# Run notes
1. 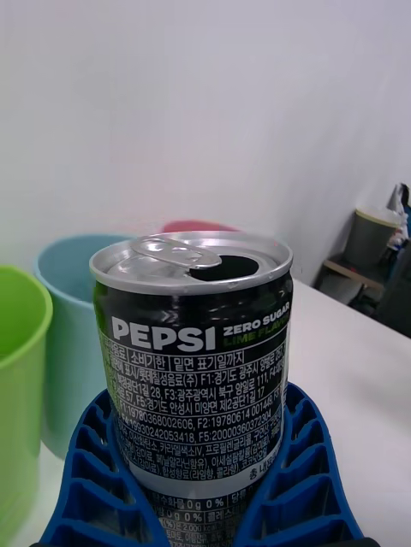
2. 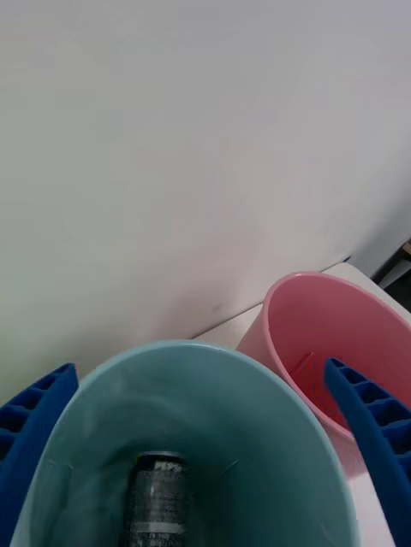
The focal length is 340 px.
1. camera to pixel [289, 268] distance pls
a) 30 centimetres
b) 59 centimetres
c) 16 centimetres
b)
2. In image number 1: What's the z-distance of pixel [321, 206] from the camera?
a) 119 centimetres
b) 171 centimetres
a)
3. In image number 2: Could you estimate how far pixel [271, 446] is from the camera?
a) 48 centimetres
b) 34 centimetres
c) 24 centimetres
c)
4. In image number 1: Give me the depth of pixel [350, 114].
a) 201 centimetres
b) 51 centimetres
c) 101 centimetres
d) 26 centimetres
c)
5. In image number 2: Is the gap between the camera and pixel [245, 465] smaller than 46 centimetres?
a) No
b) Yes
b)
